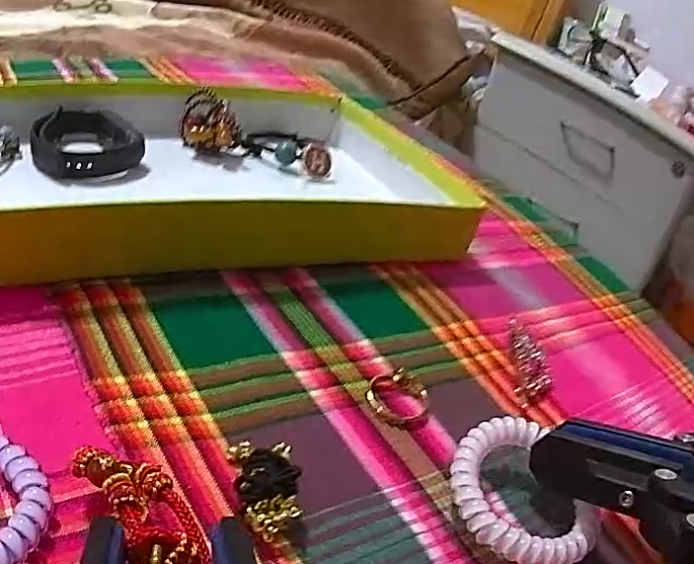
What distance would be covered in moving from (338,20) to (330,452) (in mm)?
958

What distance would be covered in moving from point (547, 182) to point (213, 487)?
0.942m

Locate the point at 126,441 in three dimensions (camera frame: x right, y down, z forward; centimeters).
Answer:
(-6.2, 4.5, 15.9)

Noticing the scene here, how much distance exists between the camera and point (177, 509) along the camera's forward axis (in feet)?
0.466

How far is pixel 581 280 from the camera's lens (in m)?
0.372

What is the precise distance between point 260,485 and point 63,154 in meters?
0.195

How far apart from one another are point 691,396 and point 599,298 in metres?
0.083

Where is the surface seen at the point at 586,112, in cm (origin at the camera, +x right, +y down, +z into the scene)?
(40.3, -27.9, 91.3)

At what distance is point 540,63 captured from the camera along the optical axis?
933 millimetres

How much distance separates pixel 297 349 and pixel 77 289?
0.276 feet

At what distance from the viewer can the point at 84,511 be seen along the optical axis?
0.135m

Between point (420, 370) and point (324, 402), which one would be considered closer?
point (324, 402)

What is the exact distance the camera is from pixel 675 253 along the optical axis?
1054 mm

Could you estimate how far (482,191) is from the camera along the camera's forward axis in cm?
43.8

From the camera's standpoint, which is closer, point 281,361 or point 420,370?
point 281,361

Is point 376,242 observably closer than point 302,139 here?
Yes

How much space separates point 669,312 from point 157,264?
113.2cm

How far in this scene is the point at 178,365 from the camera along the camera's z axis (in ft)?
0.631

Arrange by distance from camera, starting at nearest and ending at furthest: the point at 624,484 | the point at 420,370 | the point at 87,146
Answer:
1. the point at 624,484
2. the point at 420,370
3. the point at 87,146

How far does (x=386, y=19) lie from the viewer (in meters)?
0.977

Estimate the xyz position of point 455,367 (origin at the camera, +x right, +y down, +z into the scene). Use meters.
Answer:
(0.045, 0.033, 0.243)

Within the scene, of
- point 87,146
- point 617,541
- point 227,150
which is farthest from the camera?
point 227,150

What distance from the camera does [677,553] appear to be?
127 millimetres
